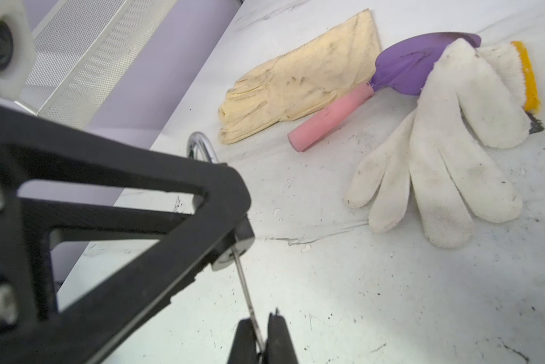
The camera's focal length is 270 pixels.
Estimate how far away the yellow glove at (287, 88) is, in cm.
36.5
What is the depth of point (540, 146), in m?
0.204
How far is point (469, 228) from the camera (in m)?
0.200
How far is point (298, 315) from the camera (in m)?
0.240
